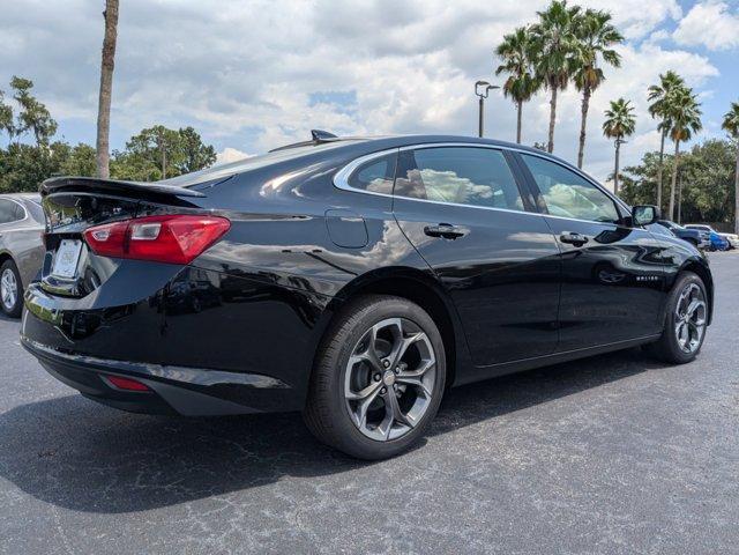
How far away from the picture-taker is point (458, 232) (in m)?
3.18

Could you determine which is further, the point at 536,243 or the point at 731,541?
the point at 536,243

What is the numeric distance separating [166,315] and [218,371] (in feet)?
1.00

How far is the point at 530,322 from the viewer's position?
3.49m

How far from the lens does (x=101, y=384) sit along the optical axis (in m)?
2.46

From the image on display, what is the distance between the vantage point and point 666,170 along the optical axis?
208 ft

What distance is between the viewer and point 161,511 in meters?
2.47

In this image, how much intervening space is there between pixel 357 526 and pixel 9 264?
6.35 meters

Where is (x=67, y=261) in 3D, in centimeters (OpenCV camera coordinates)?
(-136, -7, 279)

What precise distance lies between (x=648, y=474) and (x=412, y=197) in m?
1.70

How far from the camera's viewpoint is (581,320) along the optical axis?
383 cm

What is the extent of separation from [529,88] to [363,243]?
32.7m

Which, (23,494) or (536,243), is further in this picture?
(536,243)

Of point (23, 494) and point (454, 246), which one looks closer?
point (23, 494)

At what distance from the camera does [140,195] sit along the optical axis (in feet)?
8.29

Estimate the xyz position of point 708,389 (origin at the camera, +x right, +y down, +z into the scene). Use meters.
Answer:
(2.30, 0.76, 4.21)

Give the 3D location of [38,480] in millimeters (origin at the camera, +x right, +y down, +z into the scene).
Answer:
(-1465, 897, 2748)

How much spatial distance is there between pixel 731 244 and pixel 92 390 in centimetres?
3684

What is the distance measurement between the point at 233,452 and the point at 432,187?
1689 millimetres

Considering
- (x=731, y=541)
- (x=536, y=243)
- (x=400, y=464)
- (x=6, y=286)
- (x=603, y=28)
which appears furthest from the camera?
(x=603, y=28)

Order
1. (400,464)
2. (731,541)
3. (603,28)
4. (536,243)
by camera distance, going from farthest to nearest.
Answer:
(603,28)
(536,243)
(400,464)
(731,541)

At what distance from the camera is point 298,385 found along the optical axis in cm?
264

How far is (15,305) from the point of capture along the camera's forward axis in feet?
23.4
